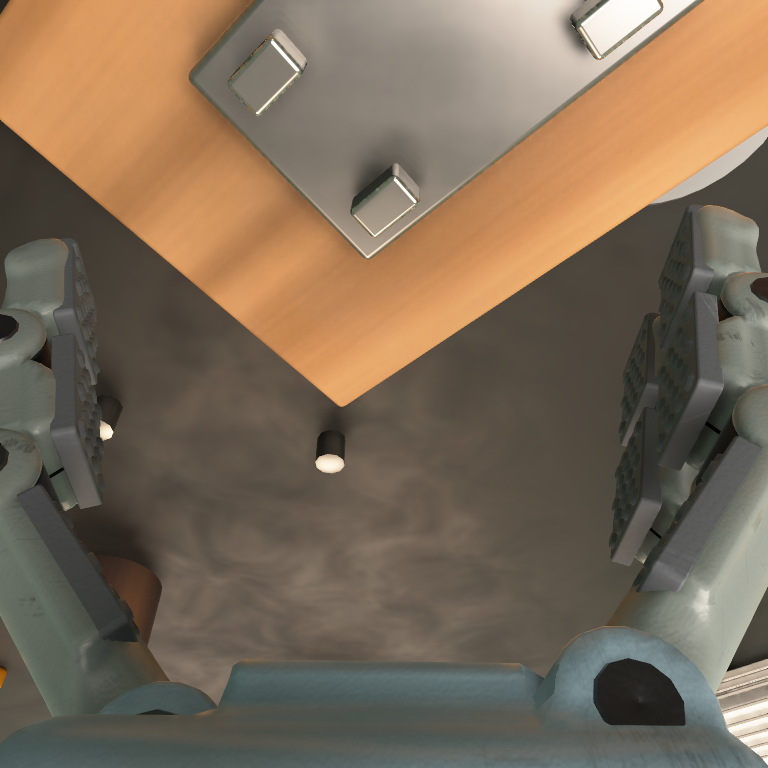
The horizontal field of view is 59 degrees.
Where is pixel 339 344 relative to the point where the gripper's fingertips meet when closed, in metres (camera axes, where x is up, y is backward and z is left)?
(-0.003, -0.160, 0.018)

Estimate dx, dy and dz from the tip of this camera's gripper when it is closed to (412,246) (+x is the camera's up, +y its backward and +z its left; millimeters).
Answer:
(34, -128, -14)

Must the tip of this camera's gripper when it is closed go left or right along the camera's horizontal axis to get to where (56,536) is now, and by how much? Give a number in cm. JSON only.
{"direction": "left", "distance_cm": 3.9}

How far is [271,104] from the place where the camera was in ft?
0.71

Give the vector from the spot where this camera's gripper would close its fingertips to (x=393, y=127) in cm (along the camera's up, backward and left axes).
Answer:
(6.6, -8.5, -0.5)

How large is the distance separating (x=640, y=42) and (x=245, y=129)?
0.13m

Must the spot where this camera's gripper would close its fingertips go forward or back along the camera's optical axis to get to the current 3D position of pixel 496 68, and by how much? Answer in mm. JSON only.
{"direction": "forward", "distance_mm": 71}

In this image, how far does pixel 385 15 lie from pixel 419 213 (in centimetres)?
6.6

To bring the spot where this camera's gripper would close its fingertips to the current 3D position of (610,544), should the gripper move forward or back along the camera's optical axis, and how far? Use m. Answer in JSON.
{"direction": "back", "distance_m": 0.023}

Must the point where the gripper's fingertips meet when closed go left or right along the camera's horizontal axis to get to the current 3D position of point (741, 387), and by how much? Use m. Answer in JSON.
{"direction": "right", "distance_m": 0.051}

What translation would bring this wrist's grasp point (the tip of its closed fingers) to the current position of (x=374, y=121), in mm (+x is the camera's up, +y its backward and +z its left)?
(68, -84, 1)

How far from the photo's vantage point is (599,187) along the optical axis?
0.25m

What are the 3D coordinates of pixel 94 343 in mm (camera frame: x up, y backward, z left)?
(8, -131, 56)

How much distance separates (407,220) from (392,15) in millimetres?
68

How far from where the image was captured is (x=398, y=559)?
465mm

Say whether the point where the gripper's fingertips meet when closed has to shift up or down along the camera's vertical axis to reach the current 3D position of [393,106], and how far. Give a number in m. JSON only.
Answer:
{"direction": "up", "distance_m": 0.071}

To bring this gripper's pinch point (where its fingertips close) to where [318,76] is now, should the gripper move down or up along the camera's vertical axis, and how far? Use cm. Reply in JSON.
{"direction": "up", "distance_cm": 7.9}

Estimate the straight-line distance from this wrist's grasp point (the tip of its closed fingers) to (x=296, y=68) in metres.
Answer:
0.10

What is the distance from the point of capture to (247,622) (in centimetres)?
52.0

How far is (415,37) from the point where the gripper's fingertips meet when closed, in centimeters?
11.1
